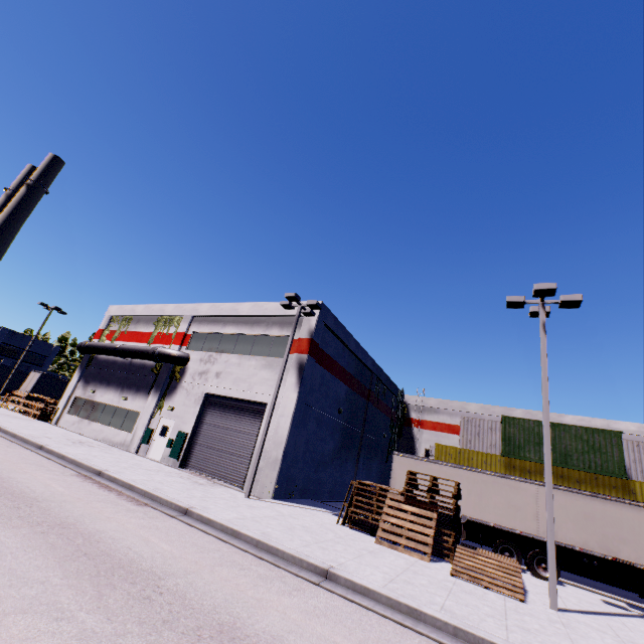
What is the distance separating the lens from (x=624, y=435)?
1087 inches

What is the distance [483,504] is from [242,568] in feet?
49.9

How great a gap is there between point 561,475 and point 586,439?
2726 millimetres

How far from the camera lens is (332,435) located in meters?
21.6

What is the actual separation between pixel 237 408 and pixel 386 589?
13829 mm

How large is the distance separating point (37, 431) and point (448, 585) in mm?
23063

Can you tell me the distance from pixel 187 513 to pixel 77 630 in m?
6.42

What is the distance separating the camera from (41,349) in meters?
57.7

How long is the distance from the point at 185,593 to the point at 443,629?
506 centimetres

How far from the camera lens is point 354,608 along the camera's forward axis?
6.67 meters

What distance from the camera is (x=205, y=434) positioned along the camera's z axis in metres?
19.7

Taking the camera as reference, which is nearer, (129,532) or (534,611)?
(129,532)

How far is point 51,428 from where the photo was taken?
22.6m

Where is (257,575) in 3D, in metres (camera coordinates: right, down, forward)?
(-1.44, 5.60, 7.13)

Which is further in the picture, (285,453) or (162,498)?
(285,453)

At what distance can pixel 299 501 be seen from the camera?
55.8ft

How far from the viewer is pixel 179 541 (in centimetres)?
796

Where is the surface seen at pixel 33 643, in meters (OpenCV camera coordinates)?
(-3.33, 3.71, 3.72)

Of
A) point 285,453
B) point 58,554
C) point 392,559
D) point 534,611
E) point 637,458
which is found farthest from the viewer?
point 637,458

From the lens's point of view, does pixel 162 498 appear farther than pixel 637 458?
No

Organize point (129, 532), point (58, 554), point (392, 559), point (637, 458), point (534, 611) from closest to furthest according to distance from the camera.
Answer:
point (58, 554) → point (129, 532) → point (534, 611) → point (392, 559) → point (637, 458)

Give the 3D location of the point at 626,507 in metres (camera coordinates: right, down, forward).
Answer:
(14.23, 8.68, 15.05)

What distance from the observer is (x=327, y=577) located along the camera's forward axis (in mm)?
7676
